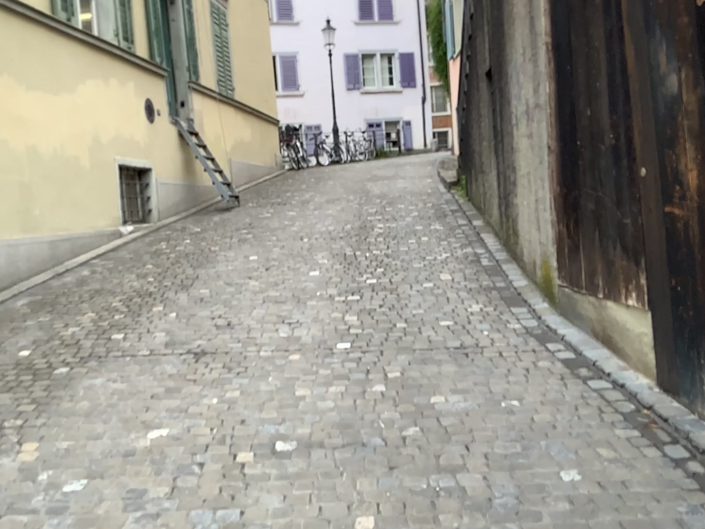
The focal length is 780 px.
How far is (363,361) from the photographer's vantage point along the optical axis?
466cm

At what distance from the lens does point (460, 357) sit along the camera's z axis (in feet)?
15.3

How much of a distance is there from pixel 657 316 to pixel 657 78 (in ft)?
3.75

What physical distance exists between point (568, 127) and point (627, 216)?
3.24 ft

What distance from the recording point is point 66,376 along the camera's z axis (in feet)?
15.2

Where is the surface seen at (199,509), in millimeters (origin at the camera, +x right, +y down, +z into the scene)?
(-586, 942, 3009)

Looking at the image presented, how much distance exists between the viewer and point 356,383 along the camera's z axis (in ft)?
14.1

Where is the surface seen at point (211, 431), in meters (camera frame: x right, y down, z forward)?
(-0.68, 0.80, 3.73)

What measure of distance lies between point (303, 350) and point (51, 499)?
6.84 feet

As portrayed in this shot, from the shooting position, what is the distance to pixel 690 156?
11.5 ft

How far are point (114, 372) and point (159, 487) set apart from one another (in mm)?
1622

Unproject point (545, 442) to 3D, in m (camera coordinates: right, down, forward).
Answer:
(0.84, 0.78, 3.53)

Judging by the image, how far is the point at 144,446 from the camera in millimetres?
3571

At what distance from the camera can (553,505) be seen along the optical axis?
118 inches

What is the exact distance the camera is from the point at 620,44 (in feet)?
13.3

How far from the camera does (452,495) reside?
121 inches

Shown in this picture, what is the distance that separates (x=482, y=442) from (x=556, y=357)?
126cm

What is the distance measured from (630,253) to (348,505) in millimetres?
2135
